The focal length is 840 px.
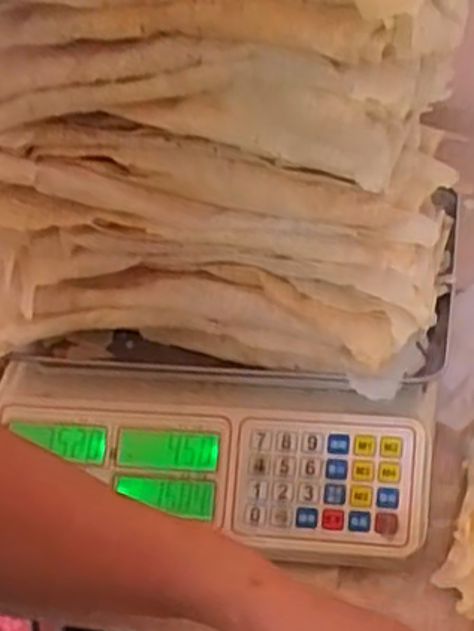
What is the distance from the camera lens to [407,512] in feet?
1.76

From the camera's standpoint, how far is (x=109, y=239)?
0.57 metres

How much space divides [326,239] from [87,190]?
0.486ft

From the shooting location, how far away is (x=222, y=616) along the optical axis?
15.41 inches

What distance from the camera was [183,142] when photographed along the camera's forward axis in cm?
53.2

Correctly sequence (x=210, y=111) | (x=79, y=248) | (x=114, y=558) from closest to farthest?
(x=114, y=558) → (x=210, y=111) → (x=79, y=248)

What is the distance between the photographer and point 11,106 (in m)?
0.54

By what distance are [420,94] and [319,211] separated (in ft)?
0.34

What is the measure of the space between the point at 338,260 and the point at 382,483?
0.491 feet

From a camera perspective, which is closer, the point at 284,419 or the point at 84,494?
the point at 84,494

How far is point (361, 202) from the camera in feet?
1.66

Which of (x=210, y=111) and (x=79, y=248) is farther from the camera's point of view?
(x=79, y=248)

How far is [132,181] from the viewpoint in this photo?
0.56 meters

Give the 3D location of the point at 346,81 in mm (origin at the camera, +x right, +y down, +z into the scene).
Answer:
(58, -118, 454)

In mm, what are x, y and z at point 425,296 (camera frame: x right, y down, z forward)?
(120, -12, 534)

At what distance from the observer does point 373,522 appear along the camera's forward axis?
543 mm

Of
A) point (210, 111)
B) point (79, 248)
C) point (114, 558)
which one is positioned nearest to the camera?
point (114, 558)

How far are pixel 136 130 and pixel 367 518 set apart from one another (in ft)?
0.92

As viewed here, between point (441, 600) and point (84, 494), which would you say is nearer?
point (84, 494)

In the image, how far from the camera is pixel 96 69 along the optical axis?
1.694 ft

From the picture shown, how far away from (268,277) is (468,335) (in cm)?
23.7

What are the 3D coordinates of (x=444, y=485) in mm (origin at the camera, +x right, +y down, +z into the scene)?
(156, 127, 612)

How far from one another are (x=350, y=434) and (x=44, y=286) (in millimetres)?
227
